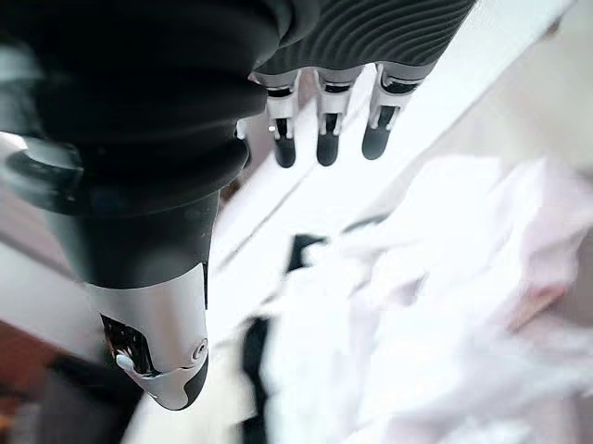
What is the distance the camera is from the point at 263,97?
6.7cm

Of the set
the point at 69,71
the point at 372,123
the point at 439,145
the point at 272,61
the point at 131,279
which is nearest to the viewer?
the point at 69,71

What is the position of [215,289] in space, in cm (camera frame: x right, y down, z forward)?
(-15.3, 12.1, 66.7)

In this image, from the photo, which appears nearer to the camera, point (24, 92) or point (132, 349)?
point (24, 92)

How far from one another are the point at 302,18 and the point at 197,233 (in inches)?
2.04

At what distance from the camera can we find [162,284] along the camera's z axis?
0.069 metres

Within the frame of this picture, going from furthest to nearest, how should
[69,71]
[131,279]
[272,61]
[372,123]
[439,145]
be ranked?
[439,145], [372,123], [272,61], [131,279], [69,71]

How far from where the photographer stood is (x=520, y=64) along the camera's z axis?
1.206ft

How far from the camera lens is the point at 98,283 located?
0.065 metres

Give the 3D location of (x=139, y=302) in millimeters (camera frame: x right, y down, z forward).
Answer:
(-34, 16, 69)

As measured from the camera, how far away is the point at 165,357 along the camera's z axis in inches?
3.17

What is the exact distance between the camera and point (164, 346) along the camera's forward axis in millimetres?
78

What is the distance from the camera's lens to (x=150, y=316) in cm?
7.2

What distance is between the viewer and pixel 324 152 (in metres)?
0.189

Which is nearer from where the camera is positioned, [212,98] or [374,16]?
[212,98]

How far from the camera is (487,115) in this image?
0.367m

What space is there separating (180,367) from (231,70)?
7.8 centimetres

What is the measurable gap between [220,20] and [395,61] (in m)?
0.074

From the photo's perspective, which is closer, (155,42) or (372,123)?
(155,42)

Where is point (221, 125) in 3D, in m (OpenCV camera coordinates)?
(-0.012, -0.022, 0.059)

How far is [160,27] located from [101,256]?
0.044 m

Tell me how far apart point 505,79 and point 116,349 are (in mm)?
499

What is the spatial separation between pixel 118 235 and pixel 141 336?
1.23 inches
